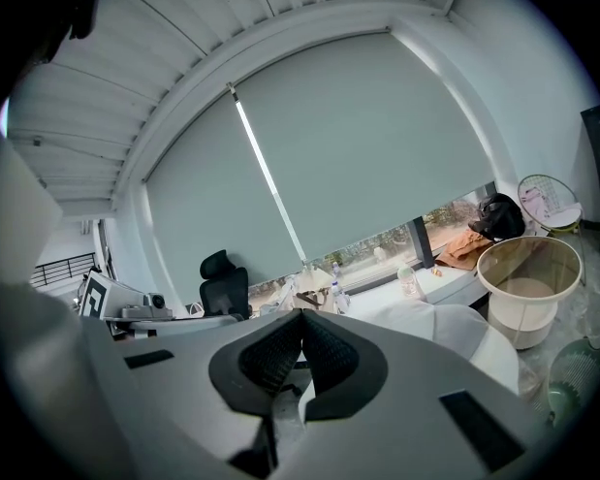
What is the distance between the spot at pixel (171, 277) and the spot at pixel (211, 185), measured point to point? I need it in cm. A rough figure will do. Approx. 134cm
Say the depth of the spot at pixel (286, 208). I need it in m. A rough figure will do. Approx. 1.01m
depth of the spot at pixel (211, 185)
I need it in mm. Approx. 1131mm
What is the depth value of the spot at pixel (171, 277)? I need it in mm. Approx. 1475mm
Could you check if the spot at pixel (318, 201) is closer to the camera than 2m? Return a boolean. True
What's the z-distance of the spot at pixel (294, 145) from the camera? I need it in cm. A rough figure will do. Approx. 93cm
